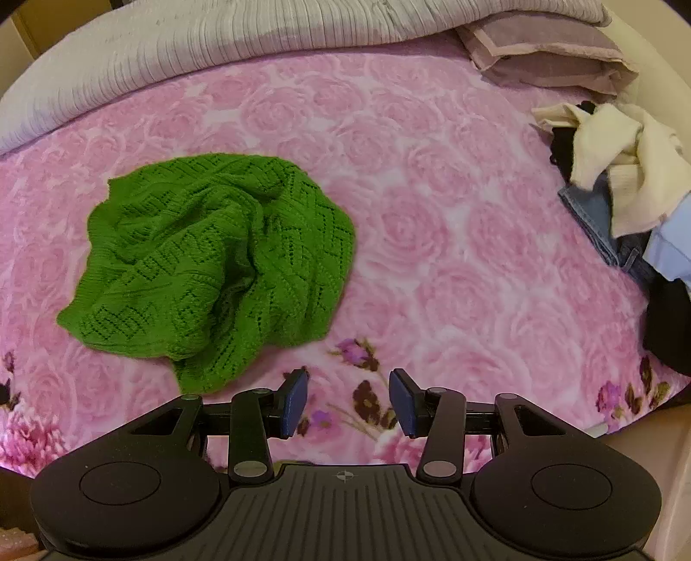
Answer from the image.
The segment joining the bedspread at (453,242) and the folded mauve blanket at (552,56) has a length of 25.4 inches.
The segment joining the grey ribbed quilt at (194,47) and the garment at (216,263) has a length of 22.8 inches.
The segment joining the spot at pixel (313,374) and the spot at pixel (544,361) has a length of 13.3 inches.
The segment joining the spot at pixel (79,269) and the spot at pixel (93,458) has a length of 22.5 inches.
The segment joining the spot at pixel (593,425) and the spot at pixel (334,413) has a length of 15.3 inches.
